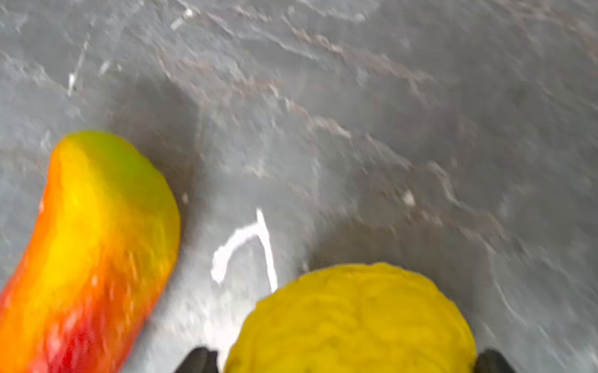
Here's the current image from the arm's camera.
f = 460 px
### depth of pixel x=232, y=46
[cm] No need to be exact.
Around 14 centimeters.

### Quick one: depth of pixel x=145, y=180? [cm] No need to be exact.
It's 14 centimeters away.

### Distance of pixel x=289, y=31 from the lens? [cm] No need to be exact.
I'd estimate 13 centimeters.

